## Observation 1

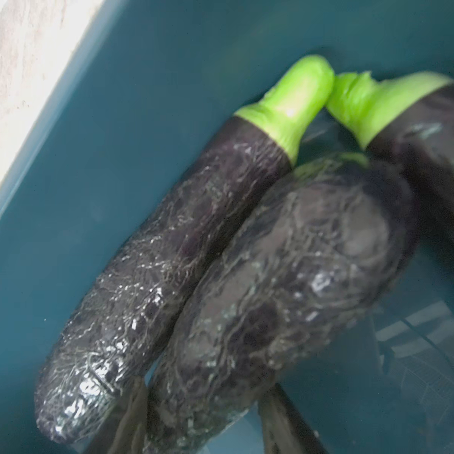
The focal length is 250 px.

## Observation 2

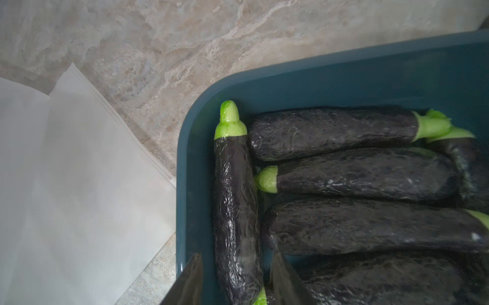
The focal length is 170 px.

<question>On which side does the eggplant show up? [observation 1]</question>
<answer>left</answer>
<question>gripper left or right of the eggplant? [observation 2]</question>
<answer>left</answer>
